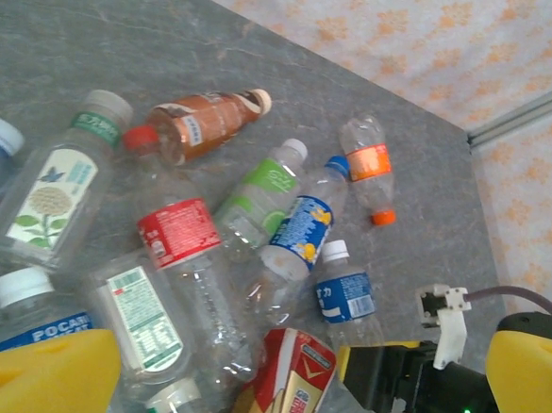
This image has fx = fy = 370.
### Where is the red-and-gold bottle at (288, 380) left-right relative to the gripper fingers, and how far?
1.1 cm left

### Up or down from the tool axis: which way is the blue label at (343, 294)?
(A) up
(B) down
B

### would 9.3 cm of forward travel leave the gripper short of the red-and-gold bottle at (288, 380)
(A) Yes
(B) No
A

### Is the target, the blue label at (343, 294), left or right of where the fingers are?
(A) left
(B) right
B

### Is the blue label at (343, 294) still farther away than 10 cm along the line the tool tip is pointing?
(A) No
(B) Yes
B

